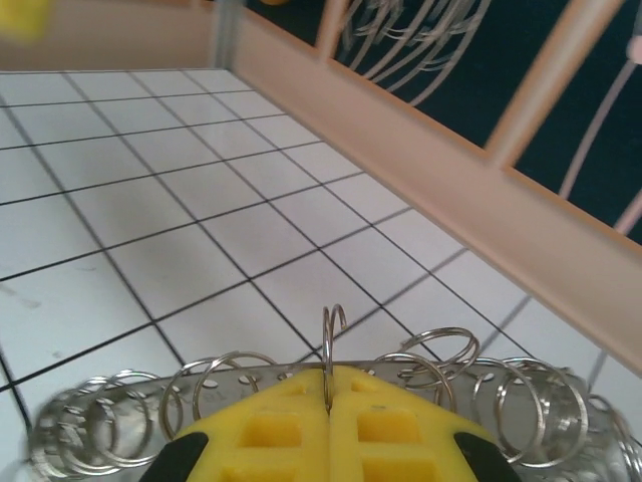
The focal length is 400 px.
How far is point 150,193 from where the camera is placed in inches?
17.92

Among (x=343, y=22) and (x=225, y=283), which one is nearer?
(x=225, y=283)

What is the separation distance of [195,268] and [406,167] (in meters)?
0.382

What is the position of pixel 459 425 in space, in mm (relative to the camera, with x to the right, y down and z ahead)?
(23, 30, 65)

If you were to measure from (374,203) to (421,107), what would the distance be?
159 millimetres

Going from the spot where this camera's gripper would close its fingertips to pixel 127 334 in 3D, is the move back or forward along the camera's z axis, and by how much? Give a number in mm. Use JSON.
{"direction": "forward", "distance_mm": 226}

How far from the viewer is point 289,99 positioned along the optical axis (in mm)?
759

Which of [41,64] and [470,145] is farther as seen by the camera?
[41,64]

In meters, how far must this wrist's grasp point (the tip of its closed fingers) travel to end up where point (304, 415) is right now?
0.025

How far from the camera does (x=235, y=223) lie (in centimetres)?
45.6

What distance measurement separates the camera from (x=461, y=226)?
0.590 m

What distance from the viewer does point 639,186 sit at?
43.0 cm

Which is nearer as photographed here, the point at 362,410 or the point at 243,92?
the point at 362,410

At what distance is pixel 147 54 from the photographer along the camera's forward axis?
0.738 meters

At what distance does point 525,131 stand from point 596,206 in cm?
12.3

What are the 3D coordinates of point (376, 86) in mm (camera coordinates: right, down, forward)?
(89, -250, 625)

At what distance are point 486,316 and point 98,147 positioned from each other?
1.687 feet

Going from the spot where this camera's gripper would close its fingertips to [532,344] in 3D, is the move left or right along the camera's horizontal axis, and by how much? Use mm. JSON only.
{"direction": "right", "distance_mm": 234}

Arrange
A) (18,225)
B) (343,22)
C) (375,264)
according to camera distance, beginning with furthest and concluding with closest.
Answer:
(343,22) > (375,264) > (18,225)

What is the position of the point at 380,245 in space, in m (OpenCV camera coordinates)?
(0.076, 0.000, 0.500)

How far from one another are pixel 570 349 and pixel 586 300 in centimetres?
9.0

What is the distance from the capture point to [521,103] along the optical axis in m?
0.489

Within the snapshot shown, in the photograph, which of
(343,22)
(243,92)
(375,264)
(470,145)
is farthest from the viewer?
(243,92)

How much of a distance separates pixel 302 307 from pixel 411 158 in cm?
34.1

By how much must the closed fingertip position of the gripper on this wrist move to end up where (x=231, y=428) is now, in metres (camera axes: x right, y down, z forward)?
(-0.017, -0.004, -0.027)

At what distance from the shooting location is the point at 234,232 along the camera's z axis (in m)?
0.444

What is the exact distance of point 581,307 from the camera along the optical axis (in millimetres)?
507
